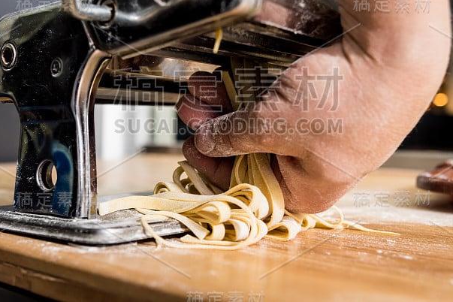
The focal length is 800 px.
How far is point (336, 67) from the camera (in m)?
0.441
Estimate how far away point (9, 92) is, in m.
0.518
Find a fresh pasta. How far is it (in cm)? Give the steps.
Pixel: (227, 206)
Edge pixels: (101, 203), (394, 233)
Apparent size = sqrt((394 - 101)^2 + (233 - 203)^2) = 295 px
Physical size: about 18.0 cm
Depth = focal length * physical size / apparent size = 800 * 18.0 / 295 = 48.8 cm
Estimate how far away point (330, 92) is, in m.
0.436
